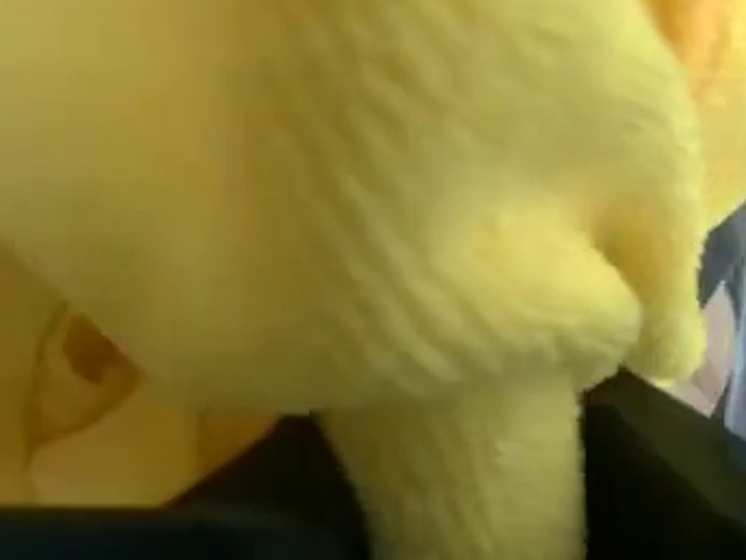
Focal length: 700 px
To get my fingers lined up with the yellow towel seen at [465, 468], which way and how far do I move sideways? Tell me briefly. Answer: Just about 0.6 centimeters to the left.
